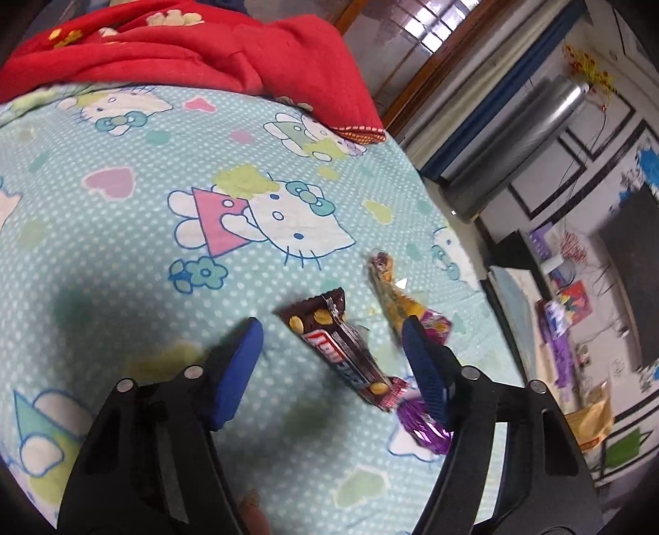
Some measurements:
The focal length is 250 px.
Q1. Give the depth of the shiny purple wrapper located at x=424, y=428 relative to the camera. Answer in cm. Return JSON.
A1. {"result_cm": 12.3}

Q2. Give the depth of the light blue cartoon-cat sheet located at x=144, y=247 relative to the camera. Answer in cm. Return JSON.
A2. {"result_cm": 10.1}

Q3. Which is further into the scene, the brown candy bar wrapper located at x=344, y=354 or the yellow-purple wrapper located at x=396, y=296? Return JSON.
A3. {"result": "yellow-purple wrapper"}

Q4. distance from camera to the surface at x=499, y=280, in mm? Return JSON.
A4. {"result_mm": 701}

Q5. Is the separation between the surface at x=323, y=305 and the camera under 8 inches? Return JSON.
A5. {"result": true}

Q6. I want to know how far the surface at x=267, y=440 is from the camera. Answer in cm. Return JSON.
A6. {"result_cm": 8.6}

